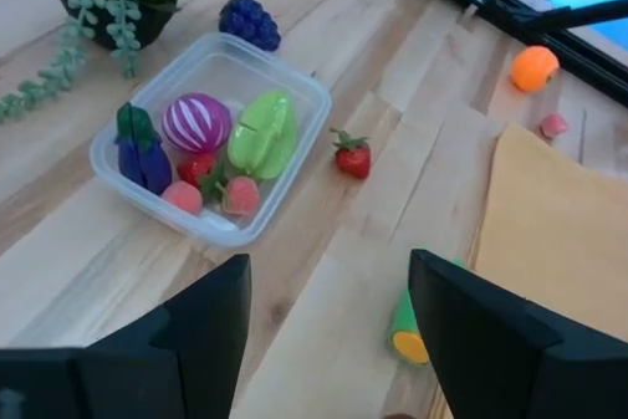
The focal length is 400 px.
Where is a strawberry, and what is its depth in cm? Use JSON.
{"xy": [352, 156], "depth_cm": 35.1}
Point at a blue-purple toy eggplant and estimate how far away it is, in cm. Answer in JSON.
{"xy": [144, 164], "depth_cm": 25.9}
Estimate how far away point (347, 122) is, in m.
0.406
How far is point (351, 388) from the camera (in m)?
0.274
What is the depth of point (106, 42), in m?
0.348
